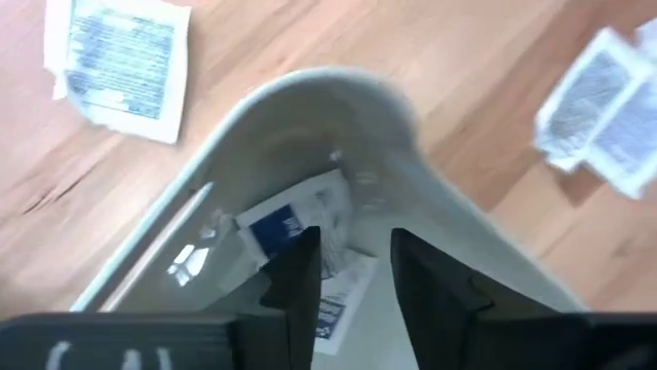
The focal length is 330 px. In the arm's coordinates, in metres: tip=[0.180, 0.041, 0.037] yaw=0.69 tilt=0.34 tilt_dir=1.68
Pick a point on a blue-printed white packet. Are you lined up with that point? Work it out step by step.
Blue-printed white packet: pixel (313, 205)
Where the gripper would land: (338, 226)
Error right in the picture: about -0.011 m
Error up in the picture: about 0.010 m
Picture right, in the arm's axes = (cos(yaw), sin(yaw)) = (cos(0.69), sin(0.69)) = (0.771, 0.637)
Picture up, in the arm's axes = (-sin(yaw), cos(yaw)) = (-0.637, 0.771)
Move = error right * picture right + error up * picture up = -0.011 * (0.771, 0.637) + 0.010 * (-0.637, 0.771) = (-0.015, 0.001) m
New position = tip + move = (0.180, 0.041) + (-0.015, 0.001) = (0.165, 0.042) m
Distance to move = sqrt((-0.015)^2 + 0.001^2) = 0.015 m
Lined up (within 0.02 m)? 0.015 < 0.02, so yes
